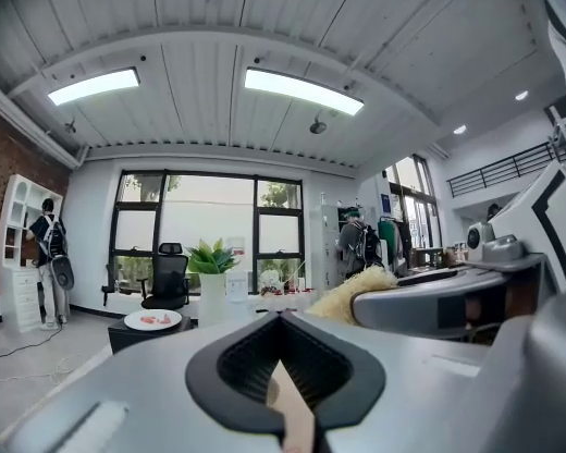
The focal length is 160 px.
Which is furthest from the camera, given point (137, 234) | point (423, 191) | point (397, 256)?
point (423, 191)

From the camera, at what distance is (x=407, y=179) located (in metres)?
4.915

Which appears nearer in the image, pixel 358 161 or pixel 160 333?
pixel 160 333

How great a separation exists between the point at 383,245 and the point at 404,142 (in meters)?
1.911

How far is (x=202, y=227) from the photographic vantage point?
8.897 feet

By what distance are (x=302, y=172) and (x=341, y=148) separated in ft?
2.890

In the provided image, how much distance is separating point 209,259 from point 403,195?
5.989 metres

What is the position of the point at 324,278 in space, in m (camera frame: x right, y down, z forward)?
(0.642, 0.791, 2.396)

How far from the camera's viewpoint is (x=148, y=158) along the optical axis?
231.1 cm

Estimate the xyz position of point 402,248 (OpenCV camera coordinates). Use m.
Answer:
(2.558, 0.466, 3.054)

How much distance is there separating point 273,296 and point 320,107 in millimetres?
2758

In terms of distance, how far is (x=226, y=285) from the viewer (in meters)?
2.078

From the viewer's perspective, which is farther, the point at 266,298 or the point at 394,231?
the point at 394,231

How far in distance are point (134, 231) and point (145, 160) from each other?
4.167 ft

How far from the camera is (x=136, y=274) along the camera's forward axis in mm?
2213

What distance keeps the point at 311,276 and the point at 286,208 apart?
1.362 metres

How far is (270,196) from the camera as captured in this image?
3.163m

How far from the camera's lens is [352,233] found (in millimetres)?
2155

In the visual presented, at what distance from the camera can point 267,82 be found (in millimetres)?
1183

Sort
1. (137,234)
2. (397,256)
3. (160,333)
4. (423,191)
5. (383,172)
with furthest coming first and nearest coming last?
(423,191) → (383,172) → (397,256) → (137,234) → (160,333)

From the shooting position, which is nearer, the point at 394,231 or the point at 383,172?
the point at 394,231

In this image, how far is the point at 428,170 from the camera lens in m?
5.685

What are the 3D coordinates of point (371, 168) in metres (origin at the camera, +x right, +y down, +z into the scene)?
(1.872, -1.240, 3.131)
